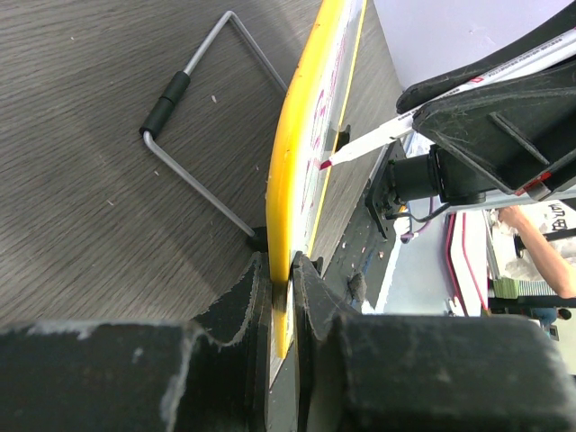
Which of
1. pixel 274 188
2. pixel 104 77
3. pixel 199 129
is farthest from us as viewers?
pixel 199 129

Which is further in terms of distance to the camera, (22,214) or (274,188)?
(22,214)

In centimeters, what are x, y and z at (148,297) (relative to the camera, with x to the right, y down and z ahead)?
(-7.7, 4.4, 19.4)

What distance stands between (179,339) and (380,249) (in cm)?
45.6

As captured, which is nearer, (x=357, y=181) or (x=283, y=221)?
(x=283, y=221)

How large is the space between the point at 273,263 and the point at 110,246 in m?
0.114

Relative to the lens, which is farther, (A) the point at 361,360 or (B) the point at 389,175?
(B) the point at 389,175

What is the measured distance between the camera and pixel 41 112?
0.539 feet

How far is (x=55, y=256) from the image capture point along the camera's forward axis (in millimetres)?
160

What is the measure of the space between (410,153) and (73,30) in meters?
0.574

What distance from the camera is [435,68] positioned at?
675mm

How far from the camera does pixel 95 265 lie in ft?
0.571

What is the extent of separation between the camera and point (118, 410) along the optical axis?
2.9cm

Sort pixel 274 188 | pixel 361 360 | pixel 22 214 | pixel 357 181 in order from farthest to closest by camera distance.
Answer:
pixel 357 181 → pixel 22 214 → pixel 274 188 → pixel 361 360

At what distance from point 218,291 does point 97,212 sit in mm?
91

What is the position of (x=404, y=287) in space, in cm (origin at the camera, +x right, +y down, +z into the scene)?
(17.4, 10.4, 52.9)

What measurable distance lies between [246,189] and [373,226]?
0.779ft

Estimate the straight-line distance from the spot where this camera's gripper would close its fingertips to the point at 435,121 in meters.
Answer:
0.096

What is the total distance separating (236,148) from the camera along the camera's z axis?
0.890 feet

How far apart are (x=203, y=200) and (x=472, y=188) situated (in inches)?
13.71

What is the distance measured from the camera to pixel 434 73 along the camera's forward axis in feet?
2.236

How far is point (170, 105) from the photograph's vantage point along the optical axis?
0.722 ft

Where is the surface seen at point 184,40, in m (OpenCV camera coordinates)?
(-0.073, -0.124, 0.245)

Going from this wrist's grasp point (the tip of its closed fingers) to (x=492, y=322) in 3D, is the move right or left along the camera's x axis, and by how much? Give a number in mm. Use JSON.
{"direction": "right", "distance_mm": 23}

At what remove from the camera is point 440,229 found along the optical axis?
0.772m

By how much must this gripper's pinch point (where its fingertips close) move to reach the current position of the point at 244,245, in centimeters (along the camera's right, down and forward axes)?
(-3.0, 0.2, 11.3)

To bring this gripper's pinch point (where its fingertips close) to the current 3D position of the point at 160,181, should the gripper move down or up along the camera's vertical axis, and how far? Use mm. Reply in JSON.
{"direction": "up", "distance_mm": 40}
